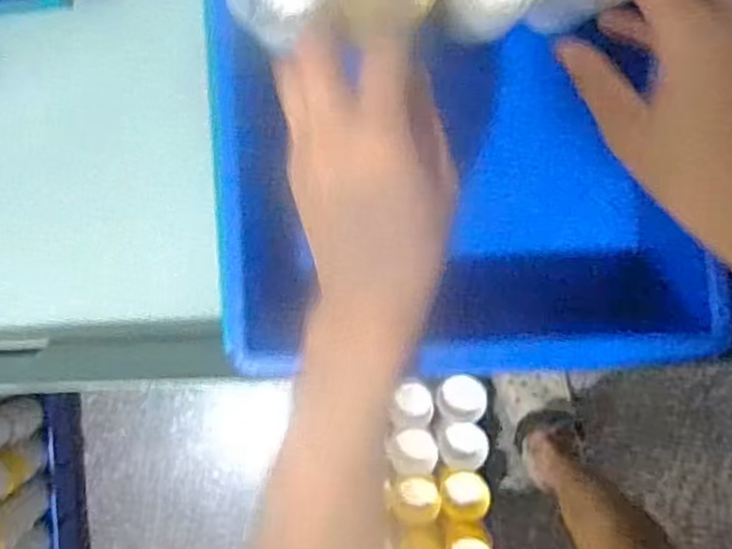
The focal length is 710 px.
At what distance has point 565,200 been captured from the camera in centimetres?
47.1

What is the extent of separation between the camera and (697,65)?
30.6 centimetres

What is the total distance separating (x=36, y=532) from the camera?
3.191 ft

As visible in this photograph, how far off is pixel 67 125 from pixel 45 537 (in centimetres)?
67.7

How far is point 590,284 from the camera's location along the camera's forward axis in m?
0.475

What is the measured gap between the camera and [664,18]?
30.6 centimetres

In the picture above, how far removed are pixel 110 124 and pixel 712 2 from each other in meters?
0.488

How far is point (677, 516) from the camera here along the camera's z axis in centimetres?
114.3

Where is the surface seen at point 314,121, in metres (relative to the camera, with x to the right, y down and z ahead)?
(-0.024, -0.066, 0.296)

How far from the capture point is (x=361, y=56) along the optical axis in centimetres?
29.2

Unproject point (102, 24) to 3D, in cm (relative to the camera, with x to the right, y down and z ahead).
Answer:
(-23.3, -21.9, 57.7)

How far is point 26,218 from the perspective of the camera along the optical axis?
0.598 meters

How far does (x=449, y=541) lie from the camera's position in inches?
38.45

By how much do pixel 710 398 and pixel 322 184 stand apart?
39.40 inches

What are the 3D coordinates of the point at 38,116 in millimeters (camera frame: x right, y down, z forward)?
(-293, -142, 585)
